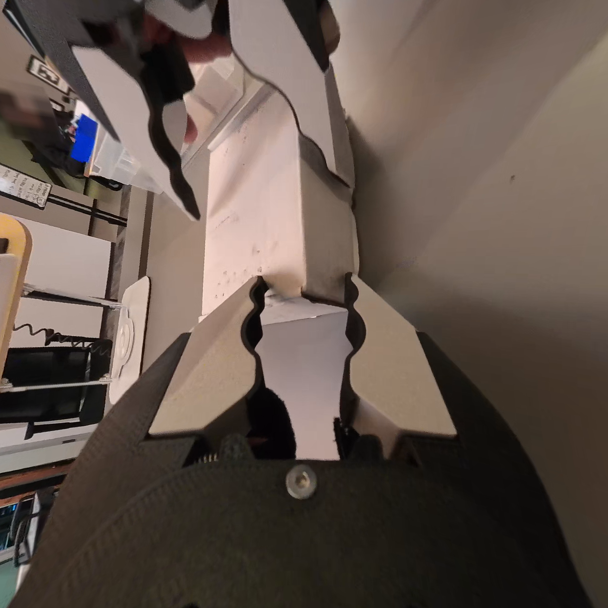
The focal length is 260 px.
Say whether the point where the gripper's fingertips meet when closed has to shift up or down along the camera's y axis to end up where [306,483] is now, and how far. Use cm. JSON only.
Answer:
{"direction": "down", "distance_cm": 5.2}

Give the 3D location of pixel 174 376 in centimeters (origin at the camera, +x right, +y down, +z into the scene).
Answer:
(-3.8, 2.1, 7.5)

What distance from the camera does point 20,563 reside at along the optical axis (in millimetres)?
1258

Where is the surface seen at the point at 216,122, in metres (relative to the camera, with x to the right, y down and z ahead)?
(-0.118, -0.246, 0.345)

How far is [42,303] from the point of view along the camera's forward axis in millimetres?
3384

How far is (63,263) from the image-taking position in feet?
12.129

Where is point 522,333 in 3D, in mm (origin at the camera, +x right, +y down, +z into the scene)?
(93, 12, 108)

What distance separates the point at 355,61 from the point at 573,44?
136 millimetres

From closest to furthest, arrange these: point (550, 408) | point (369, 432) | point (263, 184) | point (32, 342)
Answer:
point (369, 432) → point (550, 408) → point (263, 184) → point (32, 342)

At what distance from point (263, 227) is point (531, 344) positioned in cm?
14.3

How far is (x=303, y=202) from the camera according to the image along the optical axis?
0.446 feet

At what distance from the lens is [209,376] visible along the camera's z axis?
0.075 metres

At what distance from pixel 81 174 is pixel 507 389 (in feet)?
11.064

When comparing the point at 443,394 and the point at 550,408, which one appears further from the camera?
the point at 550,408

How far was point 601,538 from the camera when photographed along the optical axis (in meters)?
0.087

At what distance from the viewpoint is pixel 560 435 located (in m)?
0.097

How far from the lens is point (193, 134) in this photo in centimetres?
18.9

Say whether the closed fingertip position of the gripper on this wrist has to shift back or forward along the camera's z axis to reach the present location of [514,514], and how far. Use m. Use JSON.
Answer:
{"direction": "back", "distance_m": 0.104}

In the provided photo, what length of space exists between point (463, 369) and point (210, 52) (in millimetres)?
221

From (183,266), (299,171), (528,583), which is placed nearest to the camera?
(528,583)

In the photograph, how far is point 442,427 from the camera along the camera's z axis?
6.2 centimetres

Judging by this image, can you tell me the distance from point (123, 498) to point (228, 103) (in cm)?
40.3

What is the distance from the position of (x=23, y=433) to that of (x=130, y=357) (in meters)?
3.669

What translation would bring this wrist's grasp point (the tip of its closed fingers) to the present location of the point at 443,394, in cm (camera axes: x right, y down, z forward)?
(3.8, 4.0, -8.1)

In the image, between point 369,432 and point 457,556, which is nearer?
point 457,556

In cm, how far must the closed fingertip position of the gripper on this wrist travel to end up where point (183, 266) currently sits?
27.4

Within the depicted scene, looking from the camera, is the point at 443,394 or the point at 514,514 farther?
the point at 443,394
